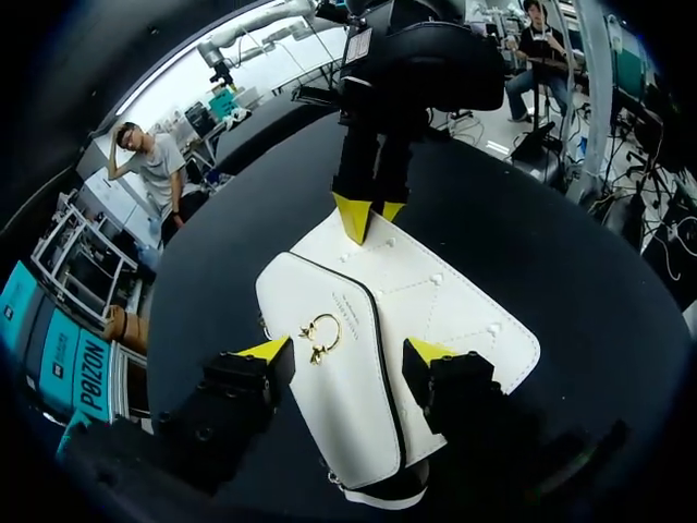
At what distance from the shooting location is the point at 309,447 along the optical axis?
0.145 metres

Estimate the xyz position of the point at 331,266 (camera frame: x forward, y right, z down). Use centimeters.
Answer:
(18.2, -1.3, 0.6)

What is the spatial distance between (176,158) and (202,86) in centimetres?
344.8

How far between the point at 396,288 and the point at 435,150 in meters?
0.256

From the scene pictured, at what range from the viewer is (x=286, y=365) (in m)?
0.100

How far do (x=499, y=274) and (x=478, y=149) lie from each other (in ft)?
0.669

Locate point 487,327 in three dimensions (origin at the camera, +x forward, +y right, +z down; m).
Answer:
(0.100, 0.072, 0.035)

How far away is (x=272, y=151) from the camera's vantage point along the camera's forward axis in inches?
22.07

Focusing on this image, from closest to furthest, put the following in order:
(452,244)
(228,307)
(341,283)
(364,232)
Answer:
(341,283)
(364,232)
(452,244)
(228,307)

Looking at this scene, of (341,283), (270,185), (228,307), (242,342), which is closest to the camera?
(341,283)

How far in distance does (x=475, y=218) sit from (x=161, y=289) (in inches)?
24.44

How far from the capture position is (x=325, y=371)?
132mm

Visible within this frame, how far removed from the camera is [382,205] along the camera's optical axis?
0.173 m

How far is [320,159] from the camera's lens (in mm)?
408

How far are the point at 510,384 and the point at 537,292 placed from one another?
0.110 m

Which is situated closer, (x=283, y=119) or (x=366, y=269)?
(x=366, y=269)

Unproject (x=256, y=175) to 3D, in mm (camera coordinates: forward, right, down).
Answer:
(500, -221, -201)

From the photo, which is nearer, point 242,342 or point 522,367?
point 522,367

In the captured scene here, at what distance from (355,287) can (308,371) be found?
0.064m

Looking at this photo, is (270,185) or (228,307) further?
(270,185)

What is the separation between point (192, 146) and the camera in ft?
10.311

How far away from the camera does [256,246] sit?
32.7 cm

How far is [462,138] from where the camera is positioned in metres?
1.492
